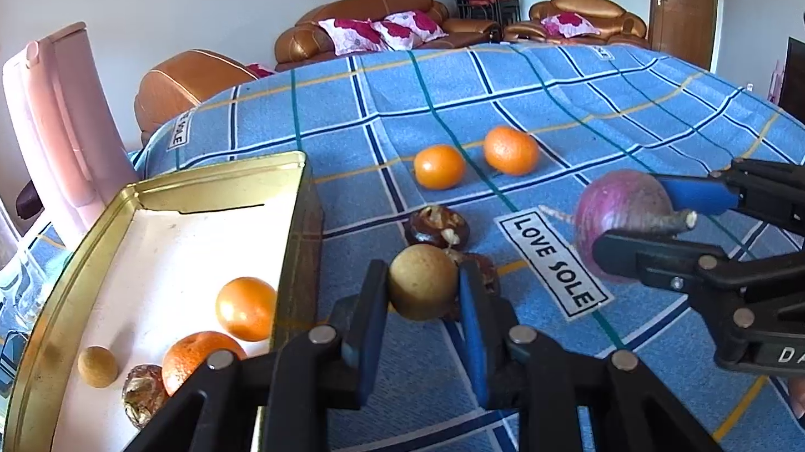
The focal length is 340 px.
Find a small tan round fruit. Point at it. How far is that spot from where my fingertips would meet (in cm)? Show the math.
Where the fingertips would meet: at (422, 273), depth ≈ 13.1 cm
Small tan round fruit: at (421, 272), depth ≈ 10.7 cm
Ahead = object depth - fingertip depth = 10.7 - 13.1 = -2.4 cm
Right of the fingertips ≈ 0.0 cm
Down from the fingertips ≈ -0.6 cm
Straight-line distance = √(ahead² + right² + down²) = √((-2.4)² + 0.0² + (-0.6)²) = 2.5 cm
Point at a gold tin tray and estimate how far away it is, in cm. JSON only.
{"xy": [276, 179], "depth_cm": 24.8}
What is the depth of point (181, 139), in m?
0.328
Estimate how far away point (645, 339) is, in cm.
14.0
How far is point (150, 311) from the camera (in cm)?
16.4
